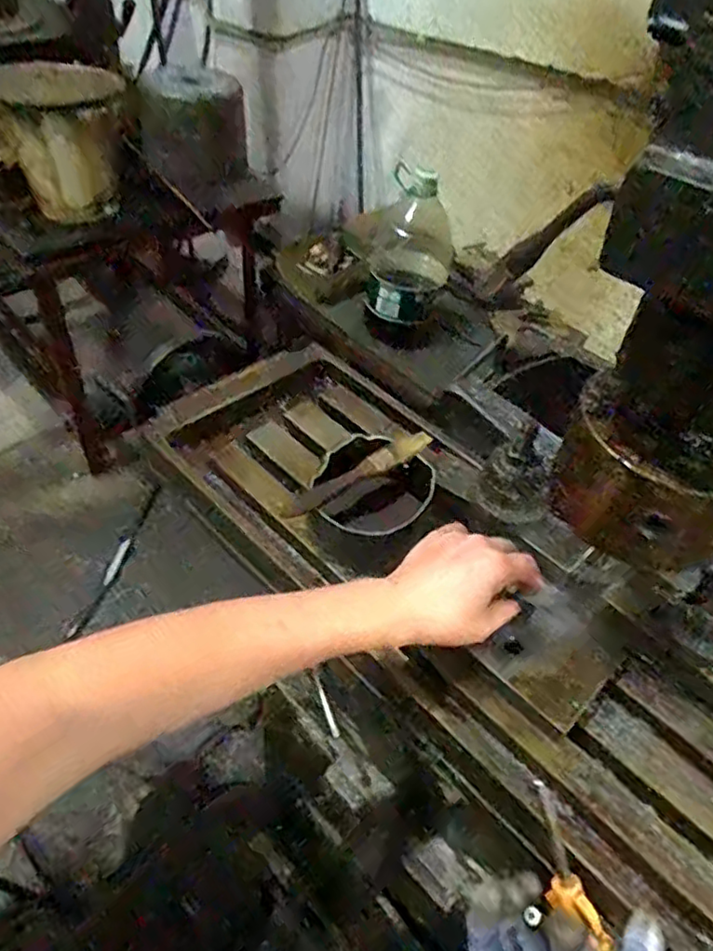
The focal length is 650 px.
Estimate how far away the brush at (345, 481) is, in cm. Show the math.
Edges: (286, 518), (426, 434)
True span parallel to the image plane ≈ 14.5 cm
Span in pixels = √((426 - 286)² + (518 - 434)²) = 163 px
Distance from the camera = focal length × true span / span in pixels = 650 × 14.5 / 163 = 57.8 cm
